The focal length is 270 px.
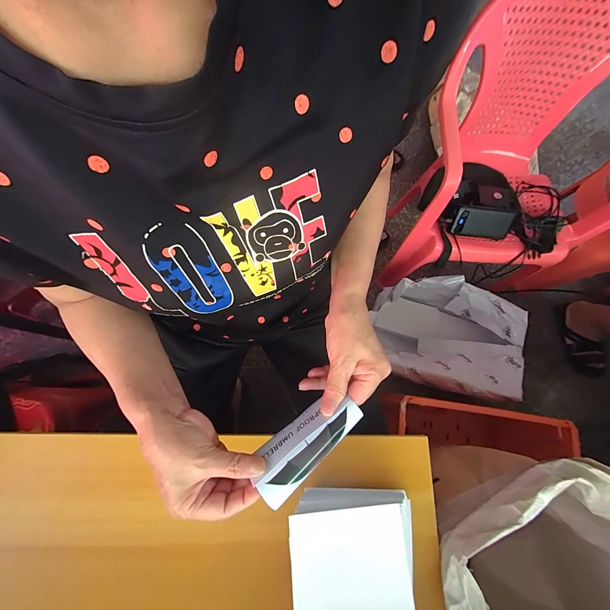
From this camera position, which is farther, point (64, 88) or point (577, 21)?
point (577, 21)

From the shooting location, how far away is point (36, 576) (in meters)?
0.318

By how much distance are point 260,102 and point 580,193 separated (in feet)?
3.670

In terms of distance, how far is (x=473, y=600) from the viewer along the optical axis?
0.299 meters

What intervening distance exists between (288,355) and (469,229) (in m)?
0.573

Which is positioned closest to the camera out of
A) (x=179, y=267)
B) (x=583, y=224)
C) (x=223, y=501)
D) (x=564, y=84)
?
(x=179, y=267)

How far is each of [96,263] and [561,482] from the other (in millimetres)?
556

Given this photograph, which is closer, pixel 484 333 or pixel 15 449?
pixel 15 449

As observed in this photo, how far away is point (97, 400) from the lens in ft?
1.811

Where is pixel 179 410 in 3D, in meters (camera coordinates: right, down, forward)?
(-0.127, 0.107, 0.273)

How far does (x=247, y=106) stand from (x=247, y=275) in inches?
5.44

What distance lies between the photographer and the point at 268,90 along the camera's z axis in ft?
0.485

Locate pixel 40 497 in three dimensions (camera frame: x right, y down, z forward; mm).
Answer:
(-332, 241, 337)

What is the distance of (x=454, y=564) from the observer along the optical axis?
30.2cm

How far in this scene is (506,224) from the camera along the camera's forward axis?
0.696 meters

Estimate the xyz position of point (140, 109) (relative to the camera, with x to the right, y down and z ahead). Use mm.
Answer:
(-75, -89, 123)

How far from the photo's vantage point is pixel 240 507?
242 millimetres

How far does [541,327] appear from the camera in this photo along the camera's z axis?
3.463ft

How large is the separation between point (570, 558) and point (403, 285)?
0.627 meters

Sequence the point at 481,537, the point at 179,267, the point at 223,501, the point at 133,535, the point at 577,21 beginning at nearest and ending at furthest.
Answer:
1. the point at 179,267
2. the point at 223,501
3. the point at 481,537
4. the point at 133,535
5. the point at 577,21

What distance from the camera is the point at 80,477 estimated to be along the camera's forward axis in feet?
1.139

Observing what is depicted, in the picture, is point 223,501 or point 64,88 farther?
point 223,501

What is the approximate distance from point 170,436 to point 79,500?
0.232 meters
